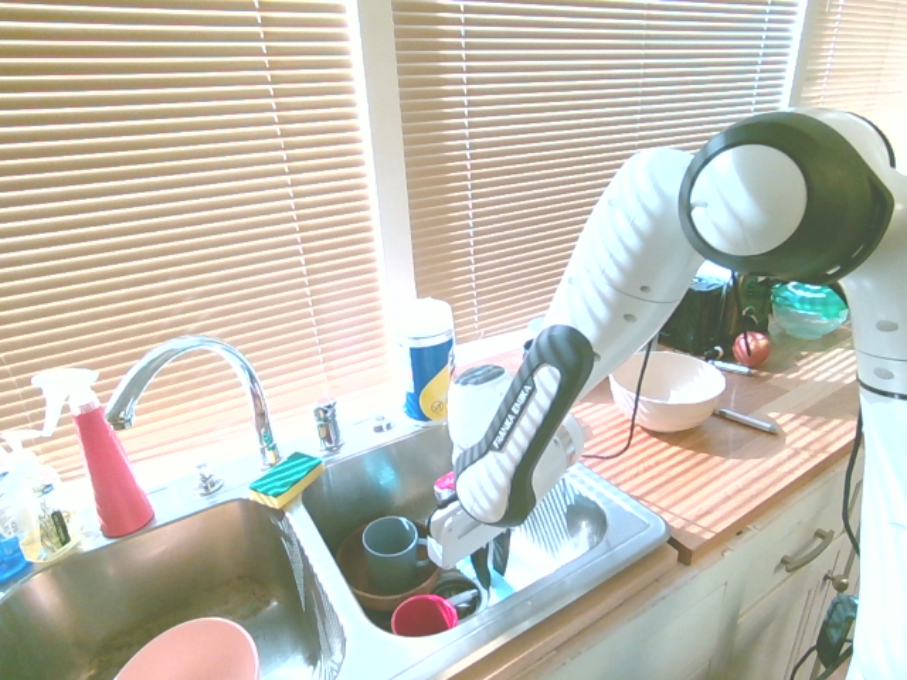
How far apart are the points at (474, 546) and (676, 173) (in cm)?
54.1
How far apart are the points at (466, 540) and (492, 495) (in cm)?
20.1
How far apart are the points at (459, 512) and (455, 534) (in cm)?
3.0
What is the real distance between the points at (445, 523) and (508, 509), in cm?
16.5
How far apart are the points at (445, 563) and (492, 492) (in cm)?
20.8
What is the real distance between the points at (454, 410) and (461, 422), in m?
0.018
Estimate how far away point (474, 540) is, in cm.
76.2
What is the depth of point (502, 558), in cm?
82.7
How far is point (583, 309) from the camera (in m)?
0.514
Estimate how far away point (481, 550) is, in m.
0.789
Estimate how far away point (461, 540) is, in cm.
74.5
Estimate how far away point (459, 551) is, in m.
0.749
